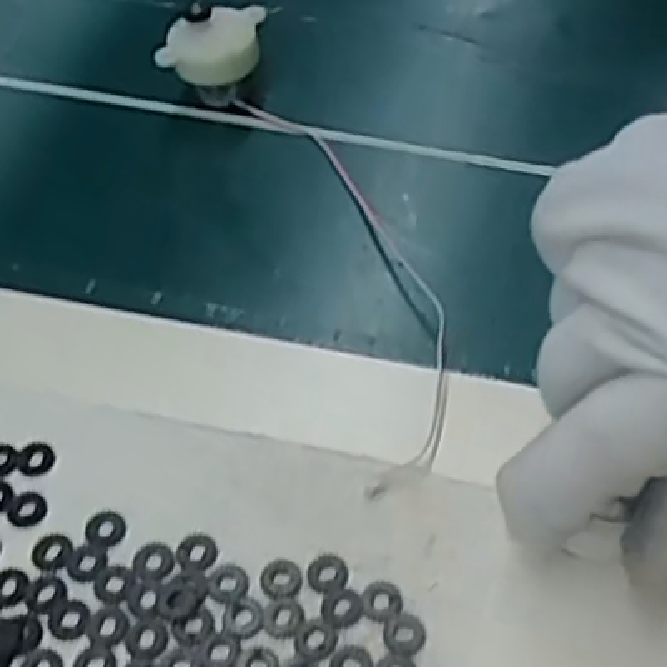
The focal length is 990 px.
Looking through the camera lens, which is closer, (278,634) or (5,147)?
(278,634)

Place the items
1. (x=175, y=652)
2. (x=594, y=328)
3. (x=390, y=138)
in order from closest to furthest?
(x=594, y=328) < (x=175, y=652) < (x=390, y=138)

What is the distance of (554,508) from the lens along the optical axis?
0.232 metres

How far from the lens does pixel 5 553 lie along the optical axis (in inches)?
10.49

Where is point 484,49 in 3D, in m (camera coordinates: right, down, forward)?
(0.061, -0.114, 0.393)

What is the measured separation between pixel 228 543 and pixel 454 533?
6.1cm

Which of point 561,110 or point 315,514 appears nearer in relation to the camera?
point 315,514

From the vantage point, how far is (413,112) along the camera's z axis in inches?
14.65

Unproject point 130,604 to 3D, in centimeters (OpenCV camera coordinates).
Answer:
(-5.2, 6.9, 25.6)

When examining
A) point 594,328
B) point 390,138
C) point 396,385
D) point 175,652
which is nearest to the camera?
point 594,328

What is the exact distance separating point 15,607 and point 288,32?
0.245 meters

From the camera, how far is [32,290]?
1.060 feet

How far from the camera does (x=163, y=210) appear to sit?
342 millimetres

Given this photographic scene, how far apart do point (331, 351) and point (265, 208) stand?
0.066m

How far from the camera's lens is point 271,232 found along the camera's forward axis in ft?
1.107

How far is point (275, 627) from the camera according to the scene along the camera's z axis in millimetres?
251

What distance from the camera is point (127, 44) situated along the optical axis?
15.75 inches

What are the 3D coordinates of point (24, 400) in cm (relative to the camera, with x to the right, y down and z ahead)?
(-9.1, 2.0, 29.7)

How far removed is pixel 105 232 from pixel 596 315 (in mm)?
184

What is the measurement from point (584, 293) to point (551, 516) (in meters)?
0.054

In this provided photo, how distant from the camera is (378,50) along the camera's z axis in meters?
0.394

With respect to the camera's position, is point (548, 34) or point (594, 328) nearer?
point (594, 328)

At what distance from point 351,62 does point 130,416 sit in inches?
7.01
